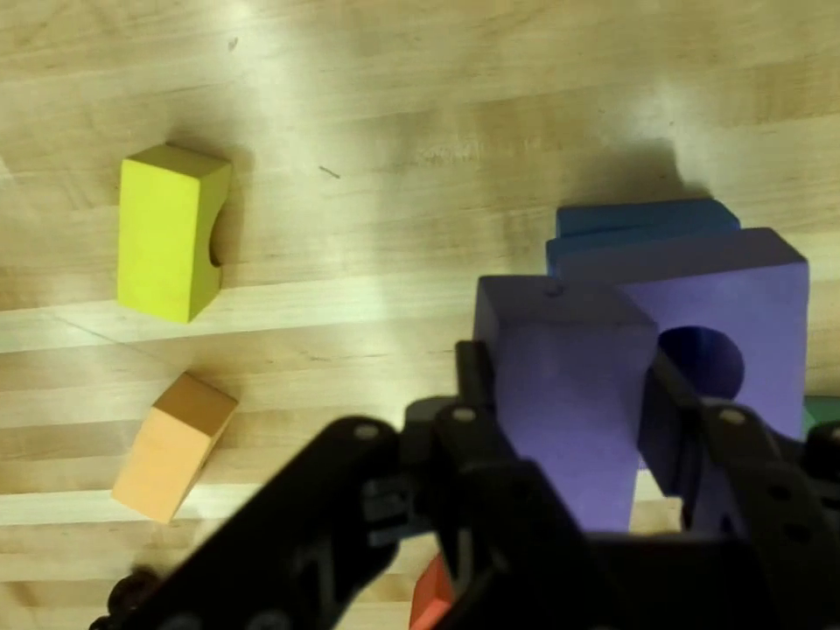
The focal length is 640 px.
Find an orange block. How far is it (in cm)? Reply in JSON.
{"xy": [164, 456], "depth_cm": 35.6}
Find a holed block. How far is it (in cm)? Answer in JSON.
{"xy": [768, 324], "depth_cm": 20.2}
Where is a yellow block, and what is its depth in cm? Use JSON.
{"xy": [159, 235], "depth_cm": 29.7}
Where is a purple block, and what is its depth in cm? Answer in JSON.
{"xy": [571, 410], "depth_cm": 15.4}
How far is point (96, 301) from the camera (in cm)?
36.1
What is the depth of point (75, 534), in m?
0.445
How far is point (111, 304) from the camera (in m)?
0.361
